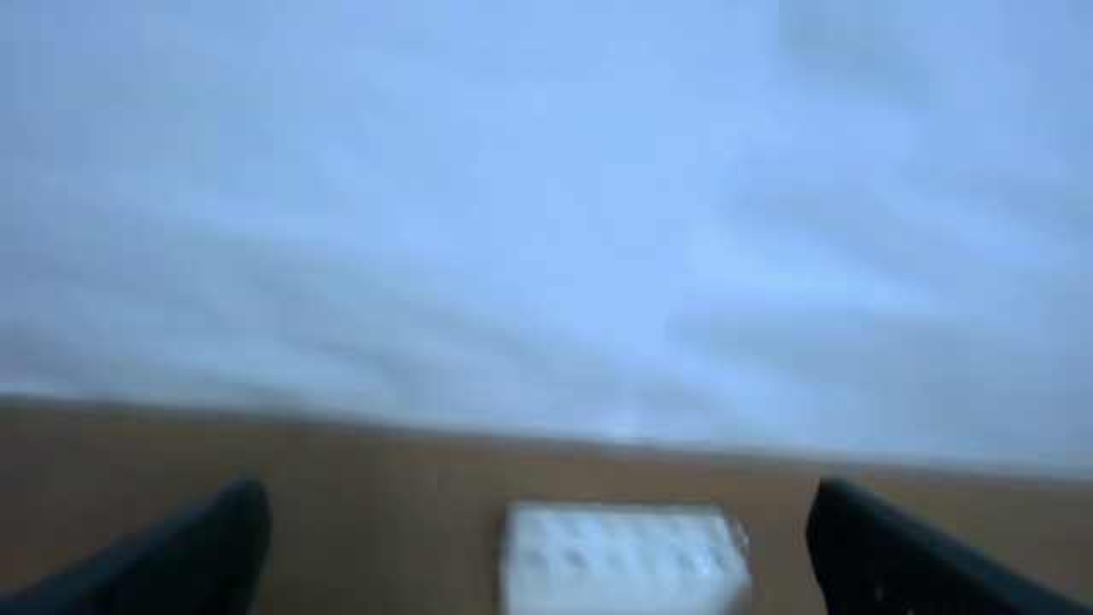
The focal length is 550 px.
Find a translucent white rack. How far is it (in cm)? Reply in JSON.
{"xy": [598, 557], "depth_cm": 42.5}
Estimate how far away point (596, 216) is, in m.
0.457
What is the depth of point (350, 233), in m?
0.455
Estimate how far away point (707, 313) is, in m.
0.518
